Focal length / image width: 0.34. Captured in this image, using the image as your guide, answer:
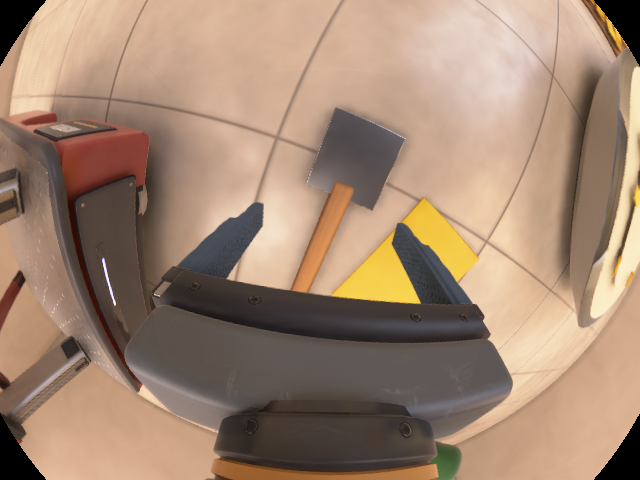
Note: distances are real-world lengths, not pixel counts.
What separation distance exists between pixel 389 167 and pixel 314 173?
90 mm

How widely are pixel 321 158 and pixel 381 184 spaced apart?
0.078 metres

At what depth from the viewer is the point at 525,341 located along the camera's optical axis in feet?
1.371

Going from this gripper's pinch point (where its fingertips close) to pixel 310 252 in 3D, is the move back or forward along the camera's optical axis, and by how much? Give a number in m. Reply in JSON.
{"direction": "forward", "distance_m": 0.086}

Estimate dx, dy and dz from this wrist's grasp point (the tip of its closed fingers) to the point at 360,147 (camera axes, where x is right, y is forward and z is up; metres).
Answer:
(0.037, 0.026, 0.091)

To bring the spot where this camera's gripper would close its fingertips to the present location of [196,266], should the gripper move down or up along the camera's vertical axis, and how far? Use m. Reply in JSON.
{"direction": "down", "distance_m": 0.029}

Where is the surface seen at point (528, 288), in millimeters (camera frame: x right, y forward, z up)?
(470, 326, -109)

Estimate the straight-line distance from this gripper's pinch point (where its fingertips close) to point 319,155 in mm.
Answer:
89

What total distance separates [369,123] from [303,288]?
0.242m

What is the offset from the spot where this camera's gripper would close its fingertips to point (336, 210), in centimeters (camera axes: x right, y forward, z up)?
(1.1, 5.9, 2.1)

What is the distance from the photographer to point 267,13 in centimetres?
16.5

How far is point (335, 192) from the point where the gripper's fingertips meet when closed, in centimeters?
6.5

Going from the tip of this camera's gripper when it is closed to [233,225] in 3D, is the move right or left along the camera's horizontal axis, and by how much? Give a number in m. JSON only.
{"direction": "left", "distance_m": 0.070}

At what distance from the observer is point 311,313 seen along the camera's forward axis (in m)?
0.070

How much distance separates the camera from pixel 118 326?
218 millimetres

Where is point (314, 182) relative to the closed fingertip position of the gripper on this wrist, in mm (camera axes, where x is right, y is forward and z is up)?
(-16, 48, 53)

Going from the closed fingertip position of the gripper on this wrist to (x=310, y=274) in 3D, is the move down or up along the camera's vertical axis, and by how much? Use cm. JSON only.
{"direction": "down", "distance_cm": 6.5}

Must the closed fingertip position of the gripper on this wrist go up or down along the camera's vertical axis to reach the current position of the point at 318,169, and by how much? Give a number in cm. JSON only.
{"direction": "up", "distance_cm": 6.7}

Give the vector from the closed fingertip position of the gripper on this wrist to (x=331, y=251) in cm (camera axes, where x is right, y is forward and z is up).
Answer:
(0.7, 10.0, -3.2)

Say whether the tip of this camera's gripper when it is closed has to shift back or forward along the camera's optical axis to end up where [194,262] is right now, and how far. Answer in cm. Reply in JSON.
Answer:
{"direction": "back", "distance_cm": 10.7}
